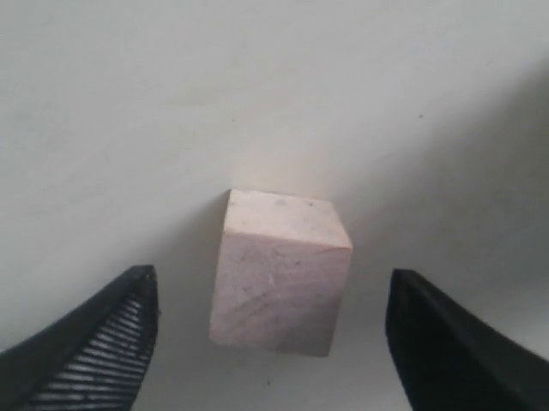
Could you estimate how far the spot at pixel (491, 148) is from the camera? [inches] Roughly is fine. Close to 6in.
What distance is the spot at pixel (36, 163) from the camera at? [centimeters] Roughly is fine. I'd say 15cm.
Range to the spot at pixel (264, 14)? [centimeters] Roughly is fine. It's 14cm away.
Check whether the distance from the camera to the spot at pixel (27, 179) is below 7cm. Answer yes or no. no
